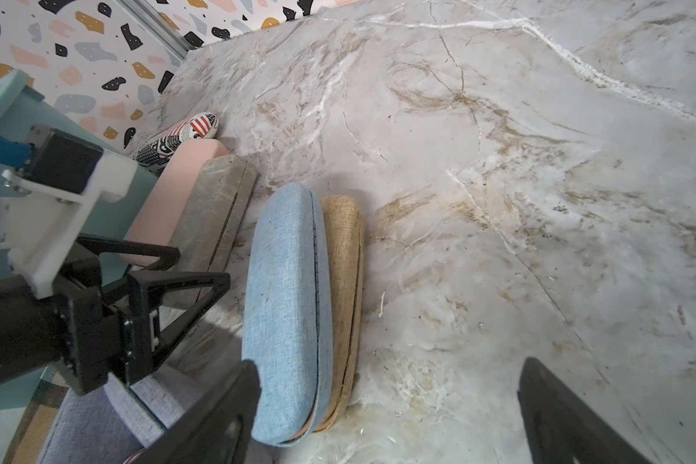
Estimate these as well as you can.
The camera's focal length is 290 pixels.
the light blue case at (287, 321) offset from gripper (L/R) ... left: 6 centimeters
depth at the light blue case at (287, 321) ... 17 centimeters
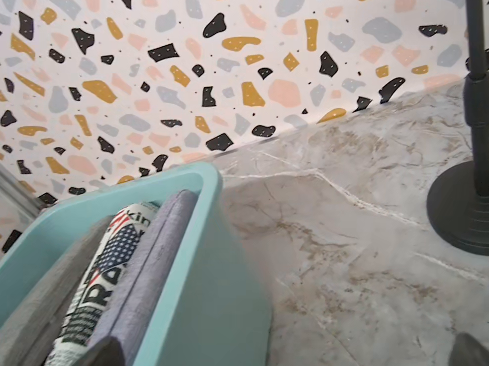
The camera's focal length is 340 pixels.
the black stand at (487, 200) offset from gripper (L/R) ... right: 20 centimeters
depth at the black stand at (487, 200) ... 34 centimeters
